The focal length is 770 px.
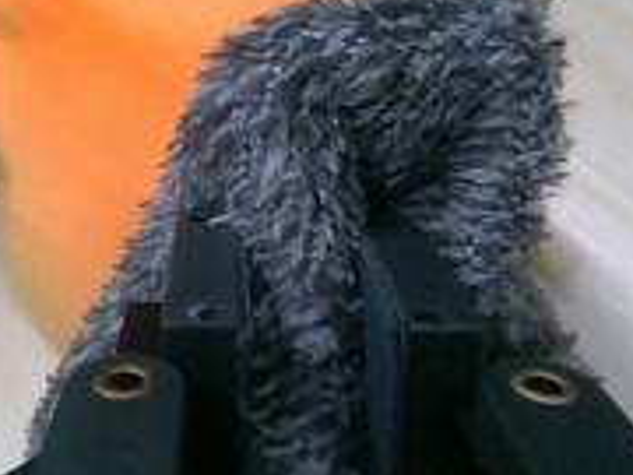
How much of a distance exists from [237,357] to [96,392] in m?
0.013

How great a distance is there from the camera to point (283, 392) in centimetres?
8.2

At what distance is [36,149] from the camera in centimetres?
14.7

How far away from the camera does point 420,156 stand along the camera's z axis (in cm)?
9.3

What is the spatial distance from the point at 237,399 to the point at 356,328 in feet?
0.061

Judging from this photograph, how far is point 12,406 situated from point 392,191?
0.591 ft

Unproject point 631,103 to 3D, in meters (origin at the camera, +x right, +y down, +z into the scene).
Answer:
(0.099, -0.043, 0.257)

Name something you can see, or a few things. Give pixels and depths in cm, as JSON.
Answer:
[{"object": "blurred orange toy", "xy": [103, 82], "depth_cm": 14.4}, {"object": "grey cloth", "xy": [381, 114], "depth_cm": 8.8}]

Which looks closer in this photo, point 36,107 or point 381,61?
point 381,61

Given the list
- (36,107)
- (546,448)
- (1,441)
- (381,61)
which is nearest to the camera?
(546,448)

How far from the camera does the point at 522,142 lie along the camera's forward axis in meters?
0.093

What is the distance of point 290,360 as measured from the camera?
0.083 meters

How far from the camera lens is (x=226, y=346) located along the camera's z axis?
6.9 centimetres

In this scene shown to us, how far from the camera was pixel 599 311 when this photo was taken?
0.215 m

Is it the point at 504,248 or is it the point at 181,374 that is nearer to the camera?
the point at 181,374

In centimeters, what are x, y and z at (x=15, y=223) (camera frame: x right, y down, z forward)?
(-6.1, -0.3, 15.0)

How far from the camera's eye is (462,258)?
0.093m
